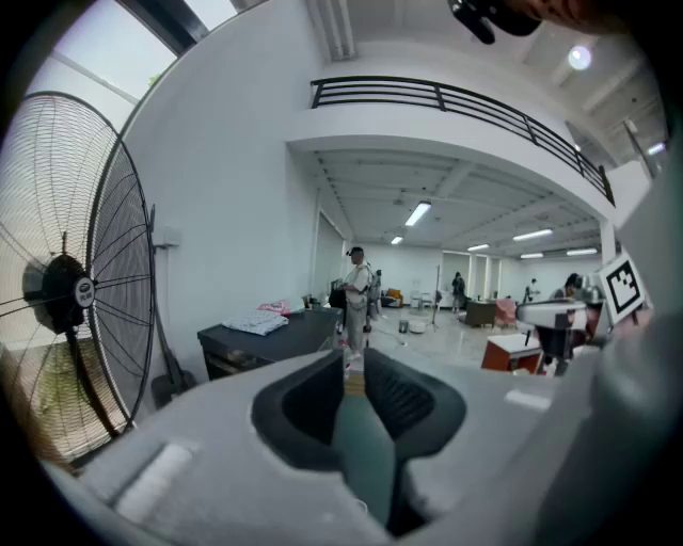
Distance of the surface at (415,211) relative to the black table near (268,337)? I get 2.73 meters.
Which is at a greater distance from the camera, the surface at (416,338) or the black table near (268,337)? The farther one is the surface at (416,338).
Checking: how far is the surface at (253,239) from my camera right now? Looks like 1.08 meters.
Identify whichever of the surface at (212,311) and the surface at (351,221) lies farther from the camera. That's the surface at (351,221).
Depth difference? the surface at (393,223) vs. the surface at (205,219). Roughly 3.46 meters.
